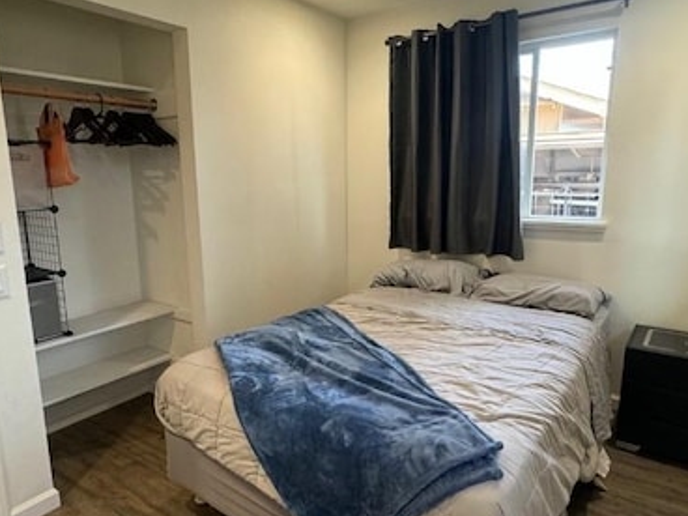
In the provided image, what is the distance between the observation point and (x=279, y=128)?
327 centimetres

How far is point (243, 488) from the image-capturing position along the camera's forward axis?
184 cm

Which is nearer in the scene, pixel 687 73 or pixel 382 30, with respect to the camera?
pixel 687 73

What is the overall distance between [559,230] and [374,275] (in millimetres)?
1290

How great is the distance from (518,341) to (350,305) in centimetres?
97

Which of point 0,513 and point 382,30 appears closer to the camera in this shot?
point 0,513

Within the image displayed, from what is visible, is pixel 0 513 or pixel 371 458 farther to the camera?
pixel 0 513

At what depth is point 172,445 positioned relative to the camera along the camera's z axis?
6.87ft

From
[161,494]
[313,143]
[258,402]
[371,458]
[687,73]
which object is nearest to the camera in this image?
[371,458]

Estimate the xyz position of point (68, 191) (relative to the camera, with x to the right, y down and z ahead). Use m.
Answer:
(-1.64, -0.39, 2.85)

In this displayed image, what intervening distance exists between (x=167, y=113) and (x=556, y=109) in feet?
7.83

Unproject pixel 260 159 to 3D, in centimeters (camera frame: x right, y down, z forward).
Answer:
(-54, -63, 314)

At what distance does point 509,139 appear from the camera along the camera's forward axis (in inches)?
122

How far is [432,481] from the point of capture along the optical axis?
1.38m

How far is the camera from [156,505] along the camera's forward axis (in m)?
2.21

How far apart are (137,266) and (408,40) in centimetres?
237

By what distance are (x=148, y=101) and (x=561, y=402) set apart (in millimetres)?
2703

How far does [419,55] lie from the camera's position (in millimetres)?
3297

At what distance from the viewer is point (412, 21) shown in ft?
11.3

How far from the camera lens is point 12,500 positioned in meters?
2.02

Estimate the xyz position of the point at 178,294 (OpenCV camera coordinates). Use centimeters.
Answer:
(-107, 23, 310)

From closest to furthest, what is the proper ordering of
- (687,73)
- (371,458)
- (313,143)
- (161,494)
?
(371,458), (161,494), (687,73), (313,143)

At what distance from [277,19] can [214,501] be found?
2.80 m
